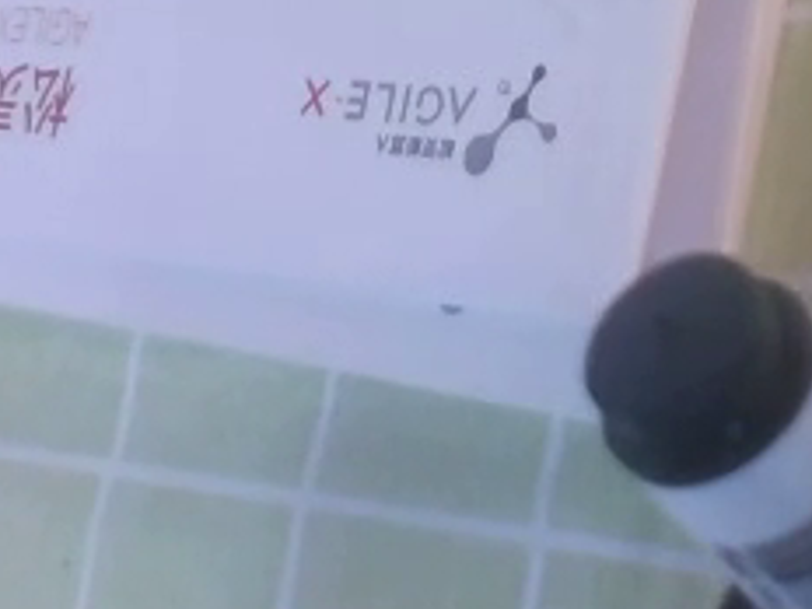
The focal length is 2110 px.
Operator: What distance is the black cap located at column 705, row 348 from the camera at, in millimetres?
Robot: 134
